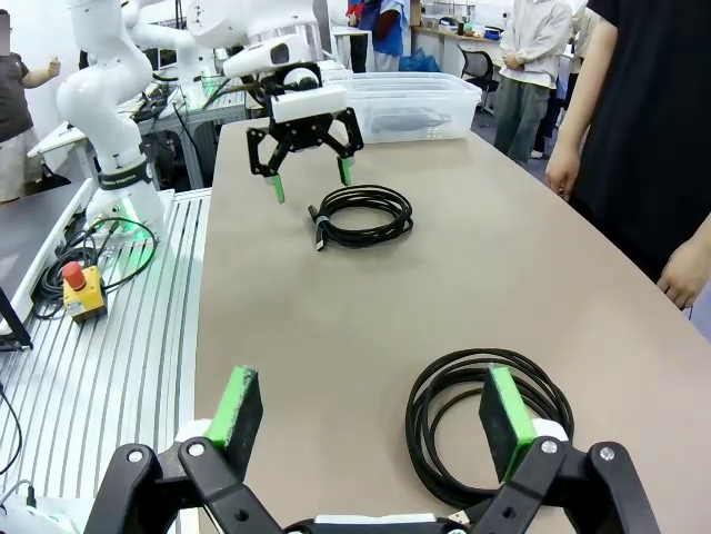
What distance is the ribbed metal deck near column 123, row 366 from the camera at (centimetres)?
54.9
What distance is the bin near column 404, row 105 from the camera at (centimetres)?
76.5
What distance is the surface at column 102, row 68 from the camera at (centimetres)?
60.2
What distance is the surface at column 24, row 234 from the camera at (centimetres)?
74.7
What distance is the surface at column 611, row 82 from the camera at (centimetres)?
62.3
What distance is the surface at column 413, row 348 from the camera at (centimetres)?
39.6
